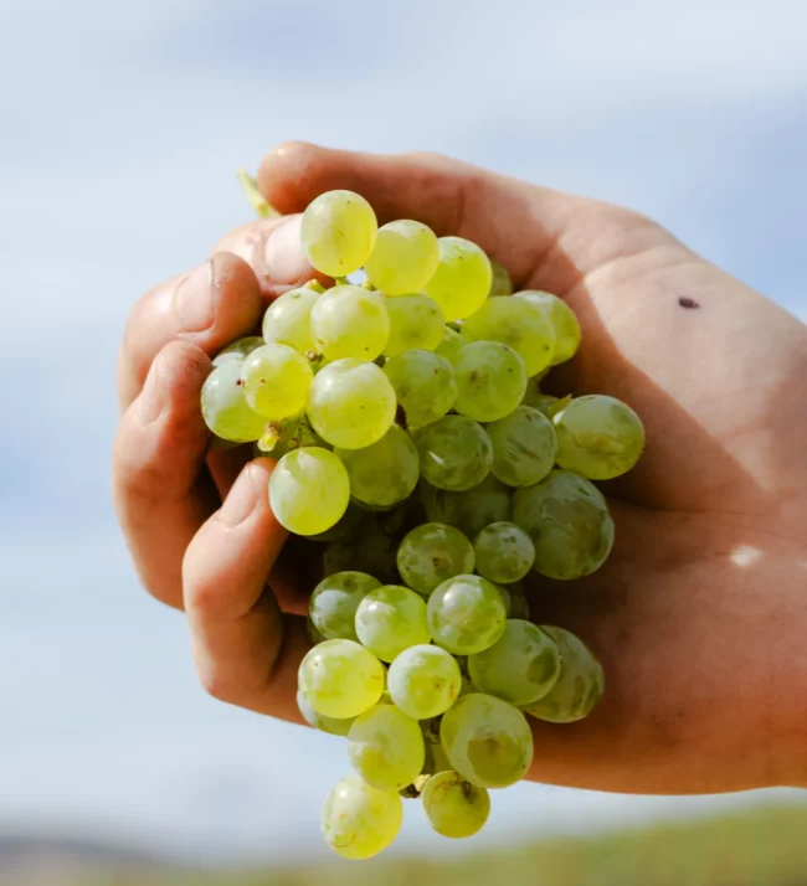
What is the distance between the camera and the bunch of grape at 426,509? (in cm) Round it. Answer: approx. 30 cm
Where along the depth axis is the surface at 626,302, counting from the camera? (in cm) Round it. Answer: approx. 36 cm
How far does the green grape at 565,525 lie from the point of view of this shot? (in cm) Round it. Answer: approx. 29 cm
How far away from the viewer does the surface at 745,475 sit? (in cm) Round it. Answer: approx. 35 cm
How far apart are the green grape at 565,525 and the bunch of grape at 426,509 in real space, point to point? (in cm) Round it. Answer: approx. 3 cm
